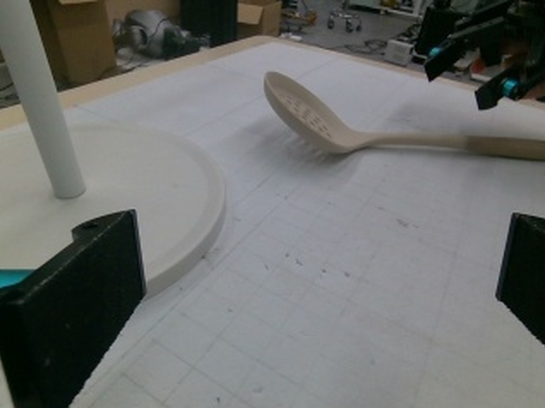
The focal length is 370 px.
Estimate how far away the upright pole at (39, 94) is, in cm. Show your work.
True size ≈ 1.9 cm
Edge pixels: (22, 101), (55, 89)
Size in the image = √((55 − 22)² + (101 − 89)²) = 35 px
Distance from the camera = focal length × true size / size in the image = 370 × 1.9 / 35 = 20.1 cm
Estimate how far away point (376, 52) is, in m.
3.344
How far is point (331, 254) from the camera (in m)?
0.240
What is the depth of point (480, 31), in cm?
36.6
